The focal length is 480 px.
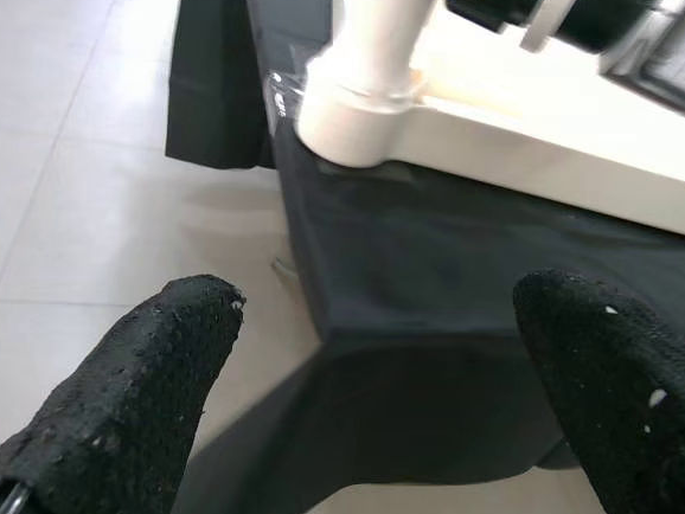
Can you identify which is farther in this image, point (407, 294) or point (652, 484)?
point (407, 294)

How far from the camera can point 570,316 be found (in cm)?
8.6

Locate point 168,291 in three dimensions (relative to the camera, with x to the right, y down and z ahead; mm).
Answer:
(-32, 7, 89)

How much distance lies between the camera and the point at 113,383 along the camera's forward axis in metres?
0.06

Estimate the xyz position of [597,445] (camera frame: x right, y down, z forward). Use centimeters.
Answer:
(3.9, 2.9, 7.6)

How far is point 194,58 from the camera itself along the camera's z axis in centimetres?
86.4

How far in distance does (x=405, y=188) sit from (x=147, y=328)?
24.1cm

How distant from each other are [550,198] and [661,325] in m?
0.28

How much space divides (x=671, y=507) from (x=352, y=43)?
0.24 metres

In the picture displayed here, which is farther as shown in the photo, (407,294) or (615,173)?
(615,173)

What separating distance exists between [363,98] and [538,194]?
0.15 m

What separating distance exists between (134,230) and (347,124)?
2.858ft

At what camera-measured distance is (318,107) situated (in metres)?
0.28

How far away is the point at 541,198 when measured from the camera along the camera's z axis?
34.3cm

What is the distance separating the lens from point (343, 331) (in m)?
0.23

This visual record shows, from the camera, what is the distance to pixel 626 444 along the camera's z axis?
7.0 centimetres

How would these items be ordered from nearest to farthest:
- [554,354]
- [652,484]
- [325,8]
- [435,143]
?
[652,484] < [554,354] < [435,143] < [325,8]

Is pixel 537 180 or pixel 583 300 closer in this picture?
pixel 583 300

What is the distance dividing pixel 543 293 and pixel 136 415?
7.4cm

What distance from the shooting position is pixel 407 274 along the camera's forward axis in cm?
25.3

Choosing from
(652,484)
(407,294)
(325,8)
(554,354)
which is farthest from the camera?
(325,8)

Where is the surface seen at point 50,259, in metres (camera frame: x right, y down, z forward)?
(-0.561, 0.006, 0.922)

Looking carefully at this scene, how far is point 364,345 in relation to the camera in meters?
0.23
